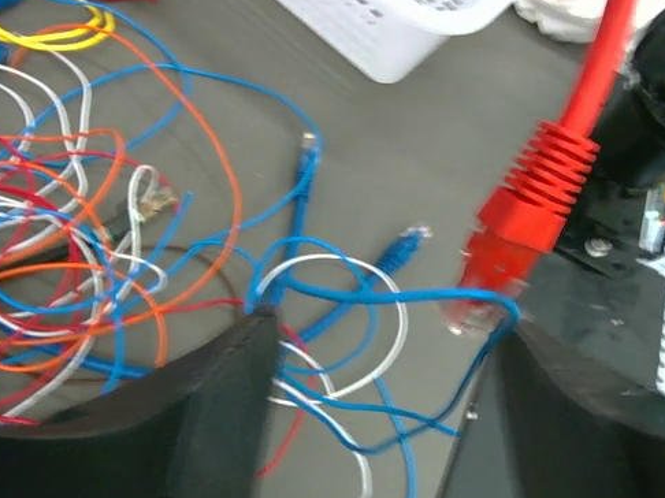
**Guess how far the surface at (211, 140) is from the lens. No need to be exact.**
0.33 metres

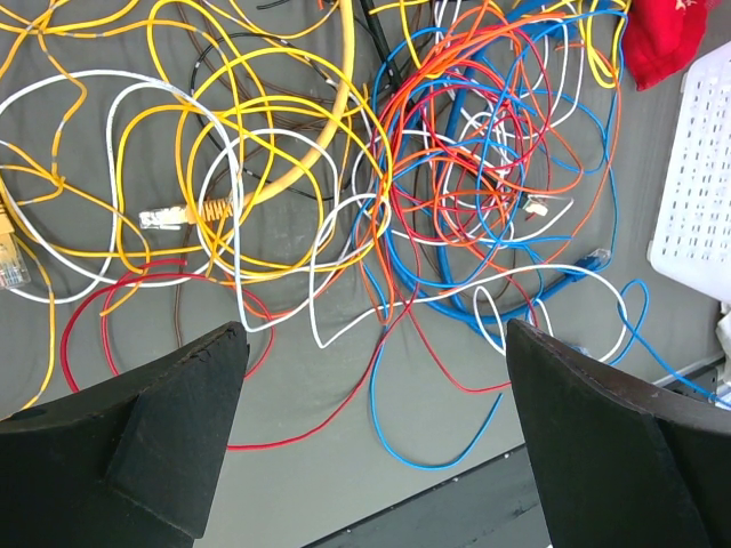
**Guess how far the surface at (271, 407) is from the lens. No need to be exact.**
0.26 metres

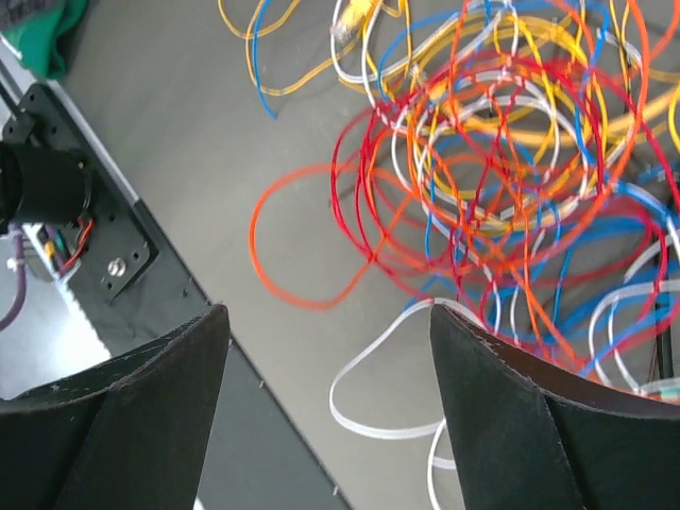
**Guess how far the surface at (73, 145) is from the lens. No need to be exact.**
0.36 metres

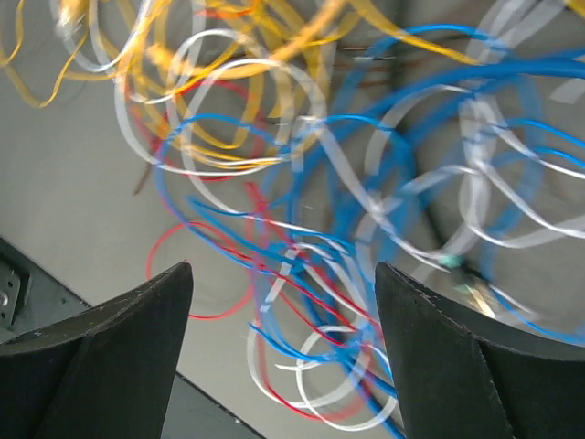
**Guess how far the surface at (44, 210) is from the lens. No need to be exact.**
0.30 metres

